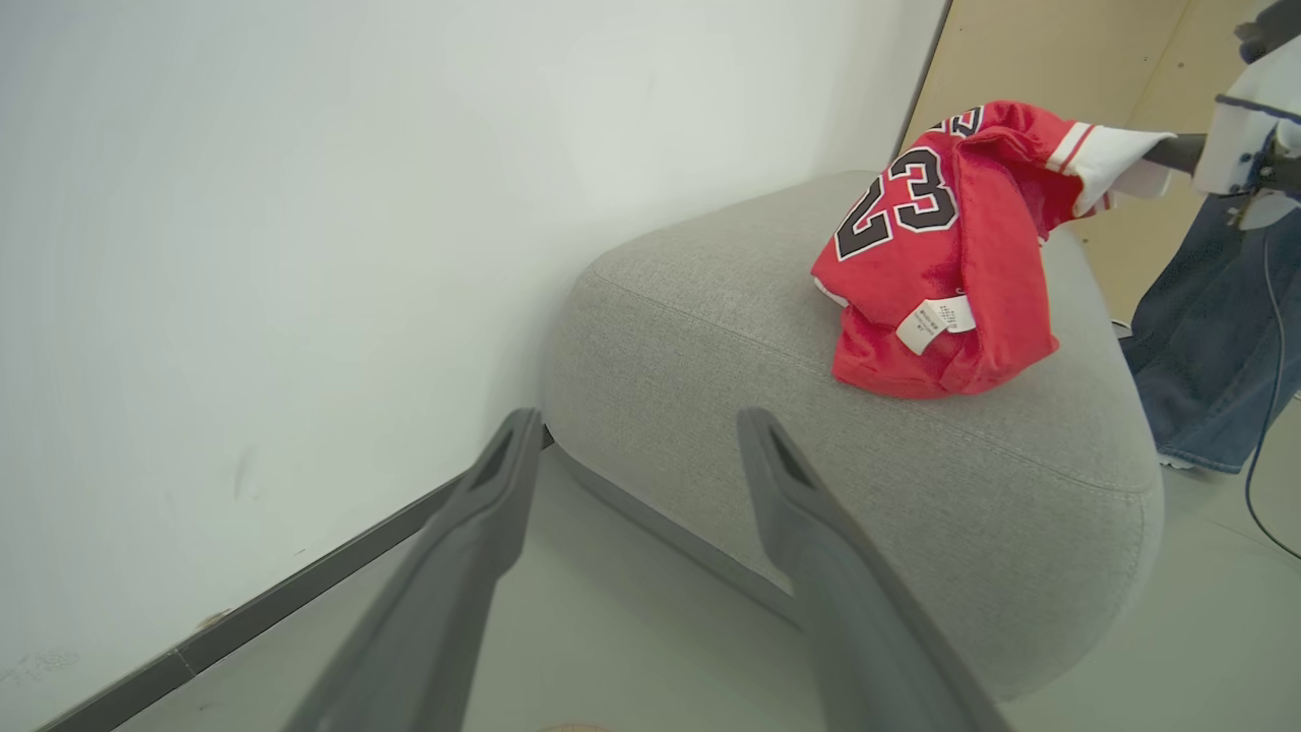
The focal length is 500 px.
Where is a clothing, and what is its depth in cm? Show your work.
Position in the image: (945, 254)
Opposite edges: (871, 391), (1069, 120)
Size in the image = √((1069 − 871)² + (391 − 120)²) = 336 px
Actual size ≈ 22.9 cm
Depth = focal length × actual size / size in the image = 500 × 22.9 / 336 = 34.1 cm
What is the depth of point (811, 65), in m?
0.87
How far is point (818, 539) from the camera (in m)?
0.07
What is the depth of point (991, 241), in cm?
32.9
